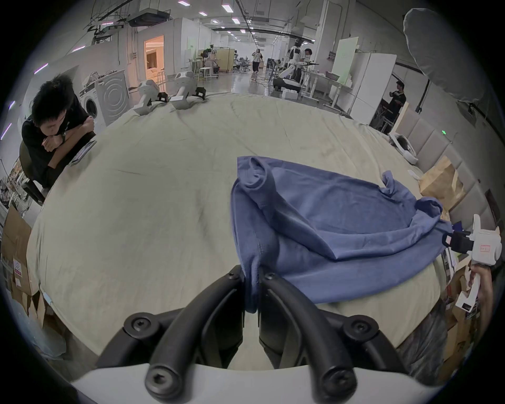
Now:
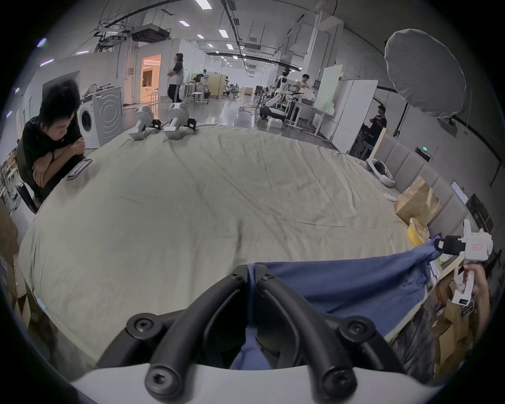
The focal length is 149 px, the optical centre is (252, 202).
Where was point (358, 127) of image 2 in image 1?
[376, 101]
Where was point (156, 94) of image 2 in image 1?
[162, 74]
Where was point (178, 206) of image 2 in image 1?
[185, 173]
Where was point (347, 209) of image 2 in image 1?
[374, 181]
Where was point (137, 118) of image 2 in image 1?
[141, 93]
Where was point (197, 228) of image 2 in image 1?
[207, 197]
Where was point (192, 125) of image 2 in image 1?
[202, 94]
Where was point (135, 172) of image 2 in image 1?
[139, 144]
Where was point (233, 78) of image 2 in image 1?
[243, 52]
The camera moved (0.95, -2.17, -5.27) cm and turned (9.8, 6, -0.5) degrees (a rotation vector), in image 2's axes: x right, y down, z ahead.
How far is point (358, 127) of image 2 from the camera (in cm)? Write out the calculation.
In image 1: (376, 101)
Lens distortion: too large to triangulate
Estimated depth: about 209.7 cm
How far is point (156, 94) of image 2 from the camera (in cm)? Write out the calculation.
In image 1: (162, 74)
Lens distortion: too large to triangulate
Estimated depth: about 425.8 cm
